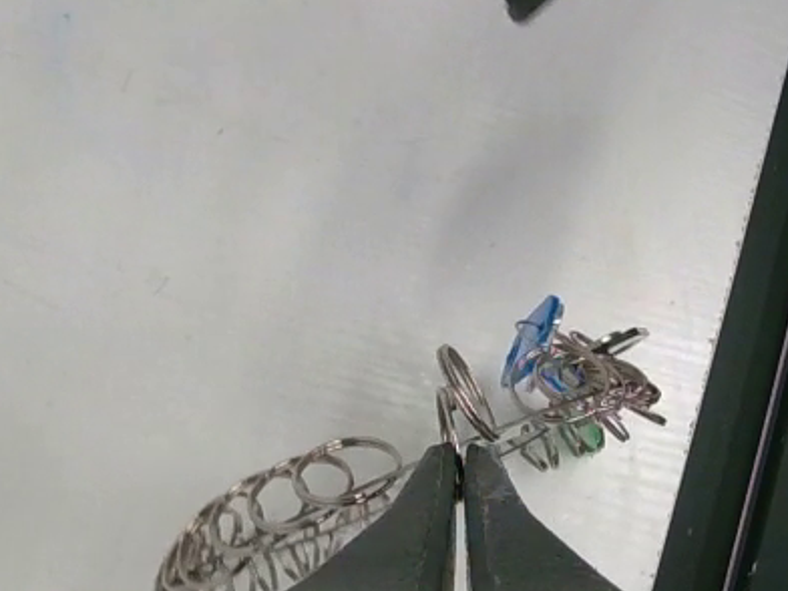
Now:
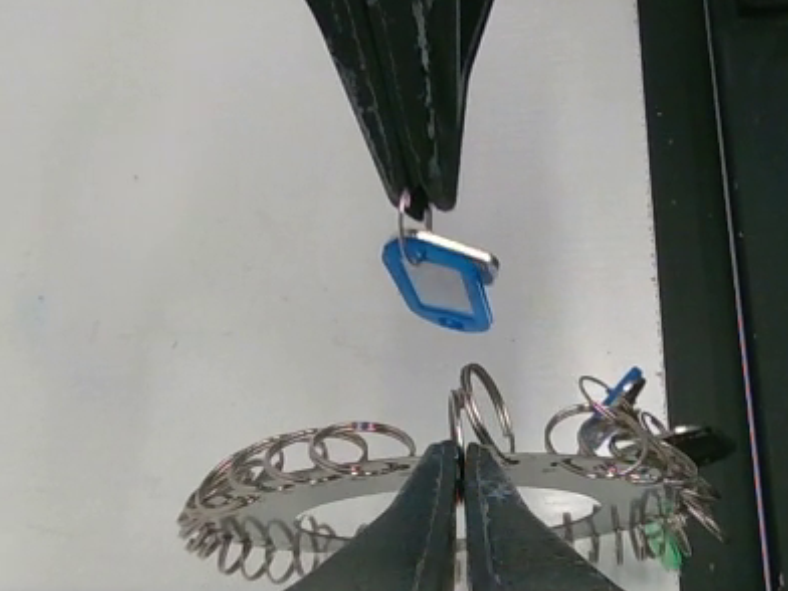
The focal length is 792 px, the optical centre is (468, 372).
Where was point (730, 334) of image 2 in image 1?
[787, 323]
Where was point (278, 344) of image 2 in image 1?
[337, 172]
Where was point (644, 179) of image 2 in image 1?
[762, 135]
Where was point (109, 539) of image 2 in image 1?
[99, 323]
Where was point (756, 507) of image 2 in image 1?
[754, 494]
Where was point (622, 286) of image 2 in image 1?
[705, 239]
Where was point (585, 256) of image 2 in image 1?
[681, 194]
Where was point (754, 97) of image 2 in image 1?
out of view
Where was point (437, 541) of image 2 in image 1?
on the gripper
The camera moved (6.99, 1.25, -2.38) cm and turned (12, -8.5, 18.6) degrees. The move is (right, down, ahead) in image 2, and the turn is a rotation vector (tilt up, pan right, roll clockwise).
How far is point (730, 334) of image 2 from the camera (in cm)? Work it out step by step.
Same point in image 1: (787, 323)
Lens distortion: small
Corrected for the turn = (787, 323) rotated by (-12, 8.5, -18.6) degrees = (922, 363)
Shift in x = 922 - 730 = 192 px
Pixels from centre = 922 - 468 = 454 px
Depth = (focal length × move right - pixels from centre × move ahead) / shift = (792 × 6.99 - 454 × (-2.38)) / 192 = (5536.08 - (-1080.52)) / 192 = 6616.6 / 192 = 34.5 cm
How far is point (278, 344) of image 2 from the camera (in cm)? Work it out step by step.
Same point in image 1: (337, 172)
Lens distortion: small
Corrected for the turn = (337, 172) rotated by (-12, 8.5, -18.6) degrees = (428, 372)
Shift in x = 428 - 278 = 150 px
Pixels from centre = 428 - 468 = -40 px
Depth = (focal length × move right - pixels from centre × move ahead) / shift = (792 × 6.99 - (-40) × (-2.38)) / 150 = (5536.08 - 95.2) / 150 = 5440.88 / 150 = 36.3 cm
